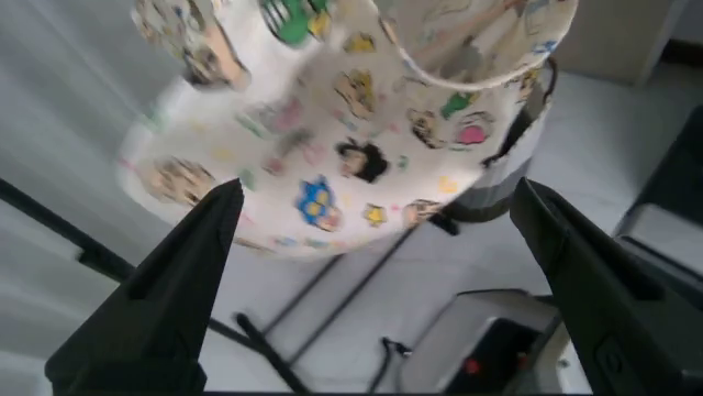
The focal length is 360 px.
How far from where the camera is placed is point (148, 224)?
1287mm

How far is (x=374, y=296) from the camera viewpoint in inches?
46.16

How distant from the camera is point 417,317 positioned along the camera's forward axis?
1.104 metres

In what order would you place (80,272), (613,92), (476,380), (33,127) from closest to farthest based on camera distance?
1. (476,380)
2. (33,127)
3. (80,272)
4. (613,92)

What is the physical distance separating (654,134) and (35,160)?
6.750ft

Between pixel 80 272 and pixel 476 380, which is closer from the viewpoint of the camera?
pixel 476 380

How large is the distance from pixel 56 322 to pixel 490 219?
1508mm

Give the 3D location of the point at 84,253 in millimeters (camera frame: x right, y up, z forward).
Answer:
(-420, -84, 554)

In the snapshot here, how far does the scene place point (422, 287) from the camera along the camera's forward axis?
1.151 m

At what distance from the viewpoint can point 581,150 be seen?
135.3 cm

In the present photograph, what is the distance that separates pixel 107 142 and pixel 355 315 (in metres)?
0.930

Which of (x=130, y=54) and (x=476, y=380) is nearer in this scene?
(x=476, y=380)

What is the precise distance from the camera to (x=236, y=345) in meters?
1.174

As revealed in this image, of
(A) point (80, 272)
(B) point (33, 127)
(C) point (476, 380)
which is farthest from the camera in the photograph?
(A) point (80, 272)

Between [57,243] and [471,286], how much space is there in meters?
1.289

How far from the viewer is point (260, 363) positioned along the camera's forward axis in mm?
1126

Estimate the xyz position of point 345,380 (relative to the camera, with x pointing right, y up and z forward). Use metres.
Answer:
(-0.015, -0.529, 1.044)

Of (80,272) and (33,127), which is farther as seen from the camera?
(80,272)

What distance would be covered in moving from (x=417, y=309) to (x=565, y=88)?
1170 mm

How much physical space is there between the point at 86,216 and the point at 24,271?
0.218 meters

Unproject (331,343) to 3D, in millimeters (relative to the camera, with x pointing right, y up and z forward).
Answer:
(-61, -449, 1113)

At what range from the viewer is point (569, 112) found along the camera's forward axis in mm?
1460

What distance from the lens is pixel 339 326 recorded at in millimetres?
1139
